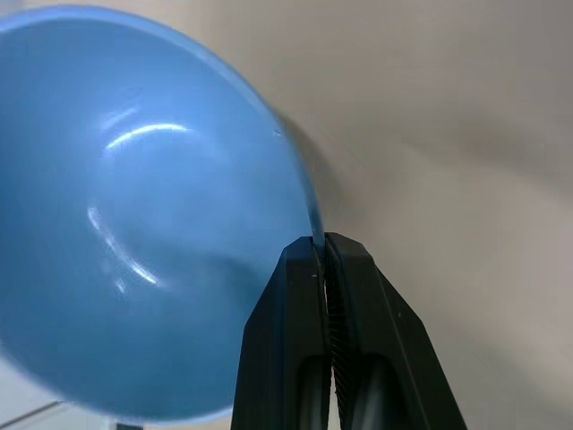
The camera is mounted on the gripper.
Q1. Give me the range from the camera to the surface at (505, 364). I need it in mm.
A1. 120 mm

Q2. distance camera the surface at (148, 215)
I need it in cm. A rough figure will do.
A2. 15 cm

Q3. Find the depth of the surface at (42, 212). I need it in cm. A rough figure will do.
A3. 14 cm

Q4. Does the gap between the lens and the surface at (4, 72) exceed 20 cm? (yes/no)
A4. no

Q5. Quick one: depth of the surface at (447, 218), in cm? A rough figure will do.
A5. 13 cm

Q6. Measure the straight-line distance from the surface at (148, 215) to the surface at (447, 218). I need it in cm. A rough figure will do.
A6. 12 cm

